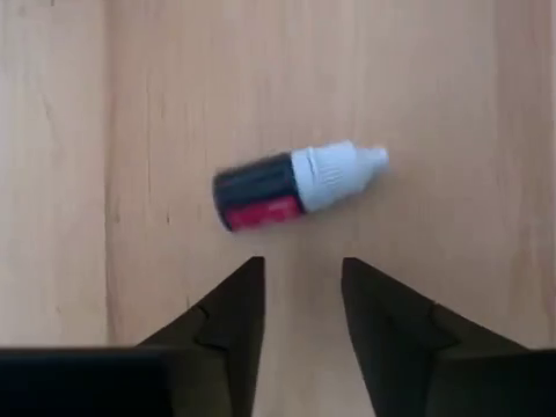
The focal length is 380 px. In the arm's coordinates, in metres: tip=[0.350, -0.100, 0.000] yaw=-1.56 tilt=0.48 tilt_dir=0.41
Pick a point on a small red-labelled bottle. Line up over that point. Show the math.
Small red-labelled bottle: at (285, 185)
Going straight down, the gripper lands at: (309, 275)
Offset right in the picture ≈ -0.005 m
Offset up in the picture ≈ 0.026 m
Picture right, in the arm's axes = (cos(yaw), sin(yaw)) = (cos(-1.56), sin(-1.56)) = (0.011, -1.000)
Picture up, in the arm's axes = (-sin(yaw), cos(yaw)) = (1.000, 0.011)
Move = offset right × picture right + offset up × picture up = -0.005 × (0.011, -1.000) + 0.026 × (1.000, 0.011) = (0.026, 0.005) m
Goal = tip + move = (0.350, -0.100) + (0.026, 0.005) = (0.376, -0.095) m
Distance to move = √(0.026² + 0.005²) = 0.026 m
Lined up already (within 0.02 m)? 0.026 ≥ 0.02, so no
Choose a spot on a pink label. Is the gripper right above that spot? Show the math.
Pink label: at (277, 210)
Going straight down, the gripper lands at: (309, 275)
Offset right in the picture ≈ -0.008 m
Offset up in the picture ≈ 0.019 m
Picture right, in the arm's axes = (cos(yaw), sin(yaw)) = (cos(-1.56), sin(-1.56)) = (0.011, -1.000)
Picture up, in the arm's axes = (-sin(yaw), cos(yaw)) = (1.000, 0.011)
Move = offset right × picture right + offset up × picture up = -0.008 × (0.011, -1.000) + 0.019 × (1.000, 0.011) = (0.019, 0.008) m
Goal = tip + move = (0.350, -0.100) + (0.019, 0.008) = (0.369, -0.092) m
Distance to move = √(0.019² + 0.008²) = 0.021 m
Lined up (within 0.02 m)? 0.021 ≥ 0.02, so no
